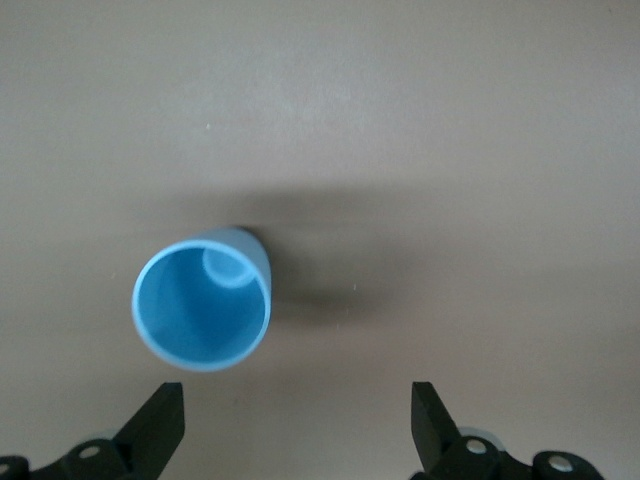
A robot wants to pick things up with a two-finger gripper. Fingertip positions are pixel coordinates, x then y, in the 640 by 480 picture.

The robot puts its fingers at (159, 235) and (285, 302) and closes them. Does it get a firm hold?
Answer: Yes

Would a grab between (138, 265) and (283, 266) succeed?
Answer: Yes

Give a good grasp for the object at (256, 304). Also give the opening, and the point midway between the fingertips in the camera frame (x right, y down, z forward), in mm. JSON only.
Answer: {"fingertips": [[146, 259], [273, 325]], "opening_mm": 90, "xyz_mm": [-72, 31, 248]}

